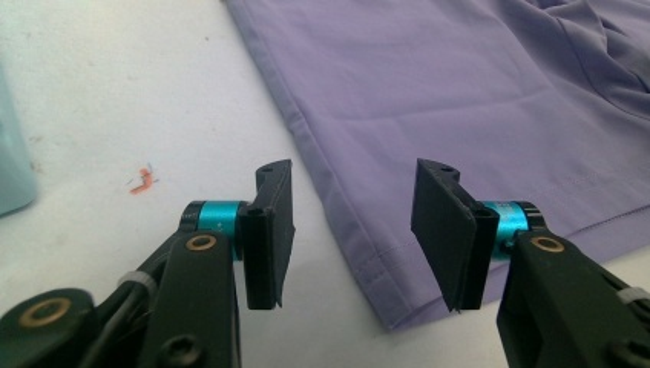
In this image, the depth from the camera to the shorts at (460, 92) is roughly one hundred ninety-one millimetres.
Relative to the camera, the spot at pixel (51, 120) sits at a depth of one hundred thirty millimetres.
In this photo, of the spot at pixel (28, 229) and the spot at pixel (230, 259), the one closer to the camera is the spot at pixel (230, 259).
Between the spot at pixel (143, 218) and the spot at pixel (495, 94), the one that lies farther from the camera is the spot at pixel (495, 94).
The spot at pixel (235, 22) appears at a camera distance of one hundred ninety millimetres.
